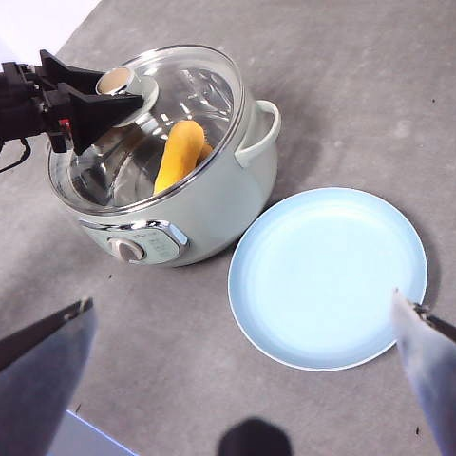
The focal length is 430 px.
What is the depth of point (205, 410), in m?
0.423
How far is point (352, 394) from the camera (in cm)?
38.4
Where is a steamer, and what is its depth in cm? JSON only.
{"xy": [194, 203], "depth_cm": 41.9}
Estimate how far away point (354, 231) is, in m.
0.458
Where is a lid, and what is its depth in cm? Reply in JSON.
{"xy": [150, 124], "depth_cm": 54.9}
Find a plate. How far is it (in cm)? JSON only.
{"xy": [326, 275], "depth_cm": 44.5}
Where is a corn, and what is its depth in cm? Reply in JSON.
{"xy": [179, 157], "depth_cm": 50.0}
